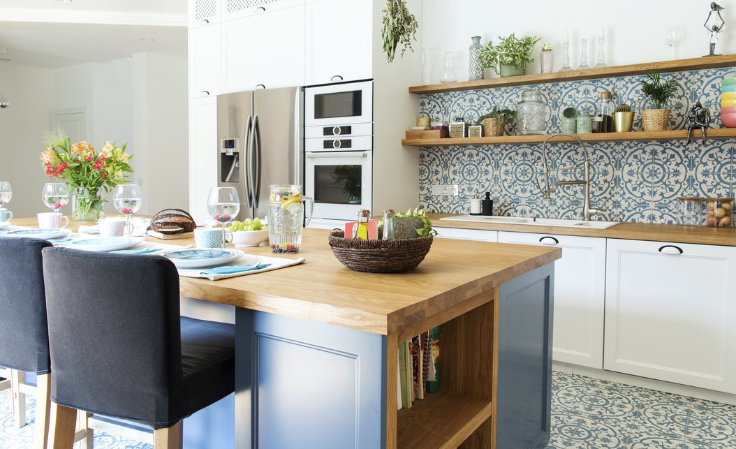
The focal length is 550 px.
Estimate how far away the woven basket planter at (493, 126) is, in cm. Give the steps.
Edge pixels: (482, 125), (505, 125)
Real size ≈ 14.5 cm
Apparent size = 505 - 482 = 23 px
Distance = focal length × real size / apparent size = 550 × 14.5 / 23 = 346.7 cm
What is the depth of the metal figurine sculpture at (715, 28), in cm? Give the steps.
Edge pixels: (722, 6), (706, 55)
Real size ≈ 27.9 cm
Apparent size = √((722 - 706)² + (55 - 6)²) = 52 px
Distance = focal length × real size / apparent size = 550 × 27.9 / 52 = 295.1 cm
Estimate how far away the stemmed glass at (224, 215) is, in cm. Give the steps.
Edge pixels: (222, 186), (222, 247)
Real size ≈ 20.3 cm
Apparent size = 247 - 186 = 61 px
Distance = focal length × real size / apparent size = 550 × 20.3 / 61 = 183.0 cm
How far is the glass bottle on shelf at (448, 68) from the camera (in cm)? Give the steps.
Edge pixels: (447, 51), (449, 82)
Real size ≈ 21.6 cm
Apparent size = √((449 - 447)² + (82 - 51)²) = 31 px
Distance = focal length × real size / apparent size = 550 × 21.6 / 31 = 383.2 cm
